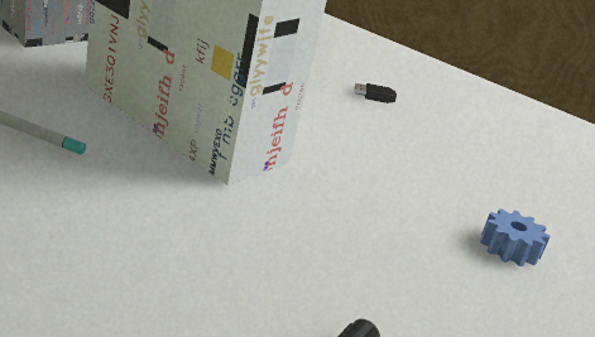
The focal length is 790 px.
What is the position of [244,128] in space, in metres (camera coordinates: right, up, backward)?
(-0.032, 0.025, -0.478)

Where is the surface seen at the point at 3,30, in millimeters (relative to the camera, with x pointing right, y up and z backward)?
(-241, 113, -629)

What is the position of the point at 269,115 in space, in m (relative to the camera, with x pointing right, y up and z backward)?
(-0.017, 0.033, -0.492)

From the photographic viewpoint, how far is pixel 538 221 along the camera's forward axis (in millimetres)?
536

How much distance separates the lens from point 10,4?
2.009 ft

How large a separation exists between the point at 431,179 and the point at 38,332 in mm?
300

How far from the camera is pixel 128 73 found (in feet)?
1.749

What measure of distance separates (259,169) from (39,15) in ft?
0.764

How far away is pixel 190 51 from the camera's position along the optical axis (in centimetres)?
48.5

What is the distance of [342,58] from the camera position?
0.723m

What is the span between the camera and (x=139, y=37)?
515 millimetres

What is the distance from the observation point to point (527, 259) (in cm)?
48.9

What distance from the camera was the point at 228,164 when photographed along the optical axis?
0.488m

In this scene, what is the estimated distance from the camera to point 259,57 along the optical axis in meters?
0.456
